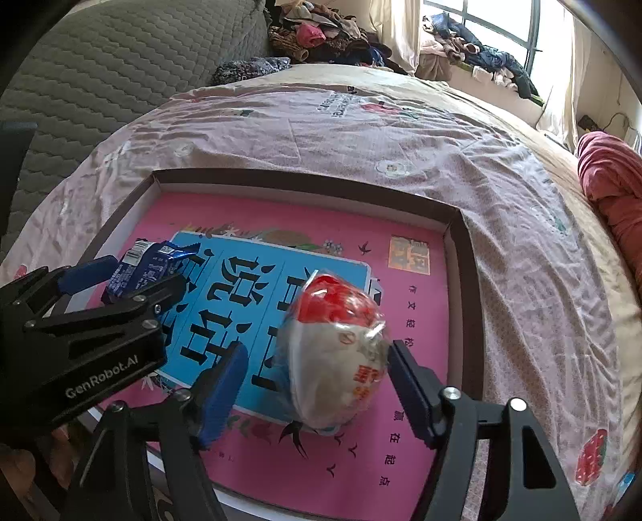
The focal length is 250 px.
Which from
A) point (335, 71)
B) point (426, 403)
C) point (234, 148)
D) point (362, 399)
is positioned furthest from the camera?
point (335, 71)

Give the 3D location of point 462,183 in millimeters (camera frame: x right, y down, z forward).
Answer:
(160, -108, 224)

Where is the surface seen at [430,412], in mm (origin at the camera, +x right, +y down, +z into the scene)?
(36, 42, 65)

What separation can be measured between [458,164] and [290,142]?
208 mm

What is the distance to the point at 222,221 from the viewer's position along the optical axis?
19.6 centimetres

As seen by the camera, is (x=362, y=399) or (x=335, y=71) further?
(x=335, y=71)

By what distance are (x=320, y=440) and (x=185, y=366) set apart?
9.1 cm

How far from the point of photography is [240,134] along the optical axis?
11.20 inches

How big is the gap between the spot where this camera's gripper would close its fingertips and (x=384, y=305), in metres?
0.052

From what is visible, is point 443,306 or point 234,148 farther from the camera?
point 234,148

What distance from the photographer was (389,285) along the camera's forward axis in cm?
16.2

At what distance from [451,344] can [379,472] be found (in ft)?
0.288

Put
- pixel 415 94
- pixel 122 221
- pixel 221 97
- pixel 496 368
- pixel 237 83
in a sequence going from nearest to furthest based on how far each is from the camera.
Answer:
pixel 496 368, pixel 122 221, pixel 221 97, pixel 415 94, pixel 237 83

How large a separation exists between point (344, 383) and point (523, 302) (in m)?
0.175

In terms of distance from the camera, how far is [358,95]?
1.412 ft

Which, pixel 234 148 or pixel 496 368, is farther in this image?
pixel 234 148

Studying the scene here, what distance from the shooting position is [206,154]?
0.253 meters

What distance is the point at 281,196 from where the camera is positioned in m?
0.201

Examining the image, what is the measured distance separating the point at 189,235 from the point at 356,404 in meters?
0.184

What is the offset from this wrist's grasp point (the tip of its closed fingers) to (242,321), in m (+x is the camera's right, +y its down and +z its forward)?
(-0.048, -0.011, 0.019)

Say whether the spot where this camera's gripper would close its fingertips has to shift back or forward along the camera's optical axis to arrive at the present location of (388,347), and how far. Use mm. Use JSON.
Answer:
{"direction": "back", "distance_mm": 28}

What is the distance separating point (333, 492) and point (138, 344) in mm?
117

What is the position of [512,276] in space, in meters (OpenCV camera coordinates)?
(0.168, -0.003, 0.166)

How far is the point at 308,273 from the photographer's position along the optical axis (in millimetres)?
168

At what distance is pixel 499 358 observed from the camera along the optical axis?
13.2 cm

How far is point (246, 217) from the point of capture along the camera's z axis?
198 mm

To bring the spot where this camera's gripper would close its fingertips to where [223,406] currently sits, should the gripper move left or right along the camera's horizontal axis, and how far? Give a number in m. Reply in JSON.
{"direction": "left", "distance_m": 0.036}
